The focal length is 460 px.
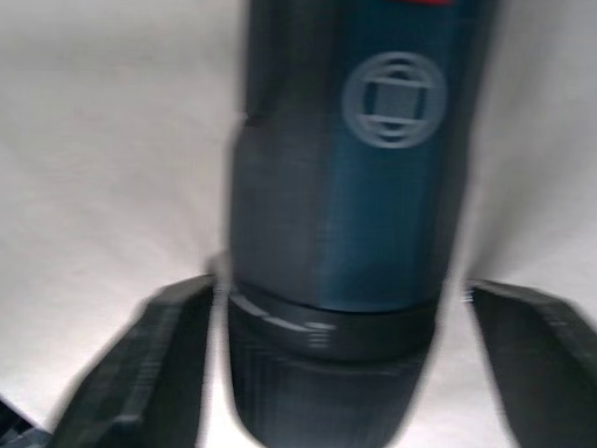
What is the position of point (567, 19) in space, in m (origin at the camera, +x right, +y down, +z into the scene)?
(0.043, -0.033, 0.072)

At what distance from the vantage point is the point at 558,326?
0.072 metres

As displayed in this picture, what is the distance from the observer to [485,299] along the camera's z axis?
0.301 ft

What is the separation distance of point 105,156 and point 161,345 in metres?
0.039

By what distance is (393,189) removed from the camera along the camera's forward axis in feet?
0.224

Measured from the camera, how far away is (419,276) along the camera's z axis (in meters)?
0.074

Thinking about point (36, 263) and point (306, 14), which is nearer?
point (306, 14)

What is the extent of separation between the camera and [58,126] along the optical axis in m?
0.087

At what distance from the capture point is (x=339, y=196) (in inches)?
2.68

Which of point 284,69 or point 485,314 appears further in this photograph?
point 485,314

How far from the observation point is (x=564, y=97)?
0.255ft

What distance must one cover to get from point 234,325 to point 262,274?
16 mm

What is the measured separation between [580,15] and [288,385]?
0.256 ft

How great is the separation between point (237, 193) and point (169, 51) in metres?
0.027

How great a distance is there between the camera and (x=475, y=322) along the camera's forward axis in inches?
3.80

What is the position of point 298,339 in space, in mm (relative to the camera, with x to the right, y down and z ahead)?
(0, 19, 76)

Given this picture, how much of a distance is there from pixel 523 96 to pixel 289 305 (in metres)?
0.053

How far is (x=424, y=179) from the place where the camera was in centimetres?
6.9

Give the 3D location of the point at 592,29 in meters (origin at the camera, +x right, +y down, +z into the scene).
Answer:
(0.048, -0.032, 0.073)

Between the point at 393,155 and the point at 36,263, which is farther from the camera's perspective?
the point at 36,263

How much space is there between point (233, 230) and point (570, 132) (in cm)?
6.3
